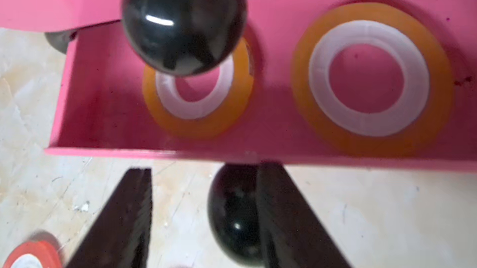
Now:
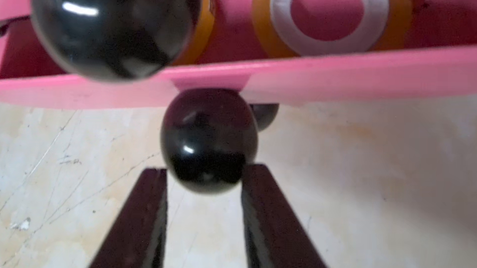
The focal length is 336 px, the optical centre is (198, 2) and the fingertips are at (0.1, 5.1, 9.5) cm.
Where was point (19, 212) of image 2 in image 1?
[79, 195]
